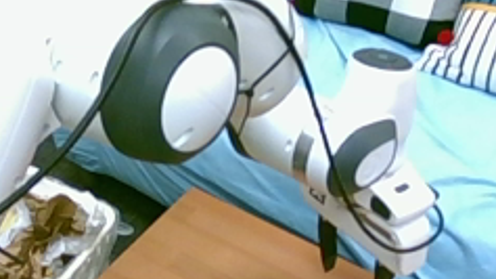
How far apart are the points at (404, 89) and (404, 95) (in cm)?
0.8
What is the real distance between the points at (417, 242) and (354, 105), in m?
0.202
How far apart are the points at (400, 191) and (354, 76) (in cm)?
15.6
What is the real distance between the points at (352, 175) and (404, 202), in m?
0.123
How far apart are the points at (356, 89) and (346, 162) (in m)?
0.086
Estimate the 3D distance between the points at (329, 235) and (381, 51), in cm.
29.0
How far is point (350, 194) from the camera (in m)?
0.907
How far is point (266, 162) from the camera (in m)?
0.944
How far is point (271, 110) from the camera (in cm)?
69.9
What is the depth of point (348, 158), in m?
0.876
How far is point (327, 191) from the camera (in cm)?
90.8
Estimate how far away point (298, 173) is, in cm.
91.7
